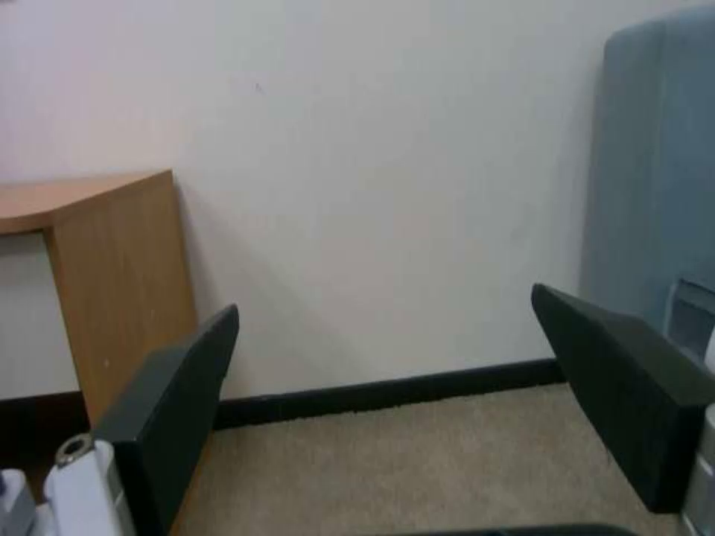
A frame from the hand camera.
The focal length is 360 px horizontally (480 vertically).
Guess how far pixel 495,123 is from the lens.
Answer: About 0.718 m.
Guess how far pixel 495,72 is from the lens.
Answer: About 0.696 m.
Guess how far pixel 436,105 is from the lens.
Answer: About 0.702 m.
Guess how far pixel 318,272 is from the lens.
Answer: About 0.762 m.
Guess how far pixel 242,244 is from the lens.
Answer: About 0.736 m.
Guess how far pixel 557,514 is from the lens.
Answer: About 0.613 m.
